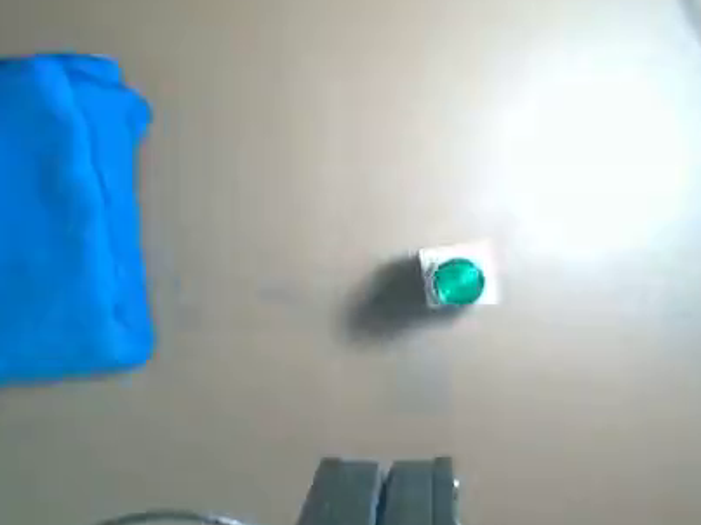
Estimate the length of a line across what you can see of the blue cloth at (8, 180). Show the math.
Physical size ≈ 17.7 cm
Edges: (8, 60), (10, 381)
Size in pixels = √((10 − 8)² + (381 − 60)²) = 321 px
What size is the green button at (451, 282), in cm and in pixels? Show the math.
Physical size ≈ 2.4 cm
Edges: (432, 282), (484, 282)
Size in pixels = 484 − 432 = 52 px
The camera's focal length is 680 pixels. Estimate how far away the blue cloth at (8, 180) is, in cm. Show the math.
Distance from the camera = focal length × physical size ÷ size in pixels = 680 × 17.7 ÷ 321 = 37.5 cm
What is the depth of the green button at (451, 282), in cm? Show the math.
Distance from the camera = focal length × physical size ÷ size in pixels = 680 × 2.4 ÷ 52 = 31.4 cm
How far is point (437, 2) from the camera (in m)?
0.373
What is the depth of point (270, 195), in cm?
38.7
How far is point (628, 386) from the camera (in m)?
0.392
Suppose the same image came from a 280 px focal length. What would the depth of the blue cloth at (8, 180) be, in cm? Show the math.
Distance from the camera = focal length × physical size ÷ size in pixels = 280 × 17.7 ÷ 321 = 15.4 cm
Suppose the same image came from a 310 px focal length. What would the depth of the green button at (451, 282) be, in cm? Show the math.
Distance from the camera = focal length × physical size ÷ size in pixels = 310 × 2.4 ÷ 52 = 14.3 cm
